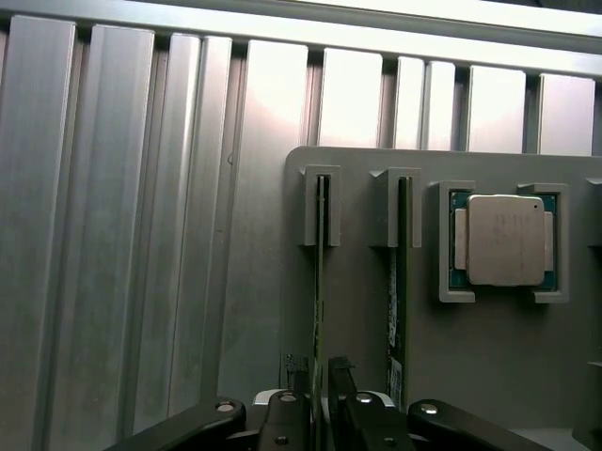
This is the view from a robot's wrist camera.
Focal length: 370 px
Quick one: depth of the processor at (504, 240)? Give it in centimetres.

About 17 centimetres.

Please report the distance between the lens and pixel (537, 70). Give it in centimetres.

It's about 20 centimetres away.

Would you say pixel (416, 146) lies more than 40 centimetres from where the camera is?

no

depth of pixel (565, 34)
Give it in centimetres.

Somewhere near 20 centimetres.

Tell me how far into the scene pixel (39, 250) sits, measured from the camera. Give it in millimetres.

Around 181 millimetres.

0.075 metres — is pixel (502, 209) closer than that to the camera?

no

